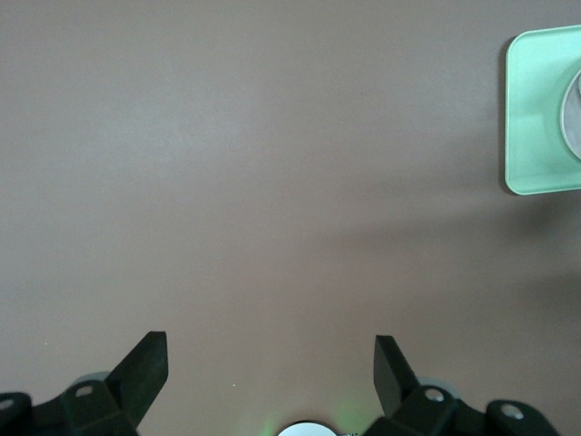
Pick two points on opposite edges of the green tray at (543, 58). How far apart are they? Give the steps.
Real size ≈ 26.6 cm
Edges: (542, 30), (542, 192)
Apparent size = 192 - 30 = 162 px
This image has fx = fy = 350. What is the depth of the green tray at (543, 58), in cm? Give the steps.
Depth = focal length × real size / apparent size = 350 × 26.6 / 162 = 57.5 cm
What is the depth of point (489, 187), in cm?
61.9
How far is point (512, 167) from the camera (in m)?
0.61
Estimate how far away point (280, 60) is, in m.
0.58
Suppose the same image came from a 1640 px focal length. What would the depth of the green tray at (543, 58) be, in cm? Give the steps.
Depth = focal length × real size / apparent size = 1640 × 26.6 / 162 = 269.3 cm
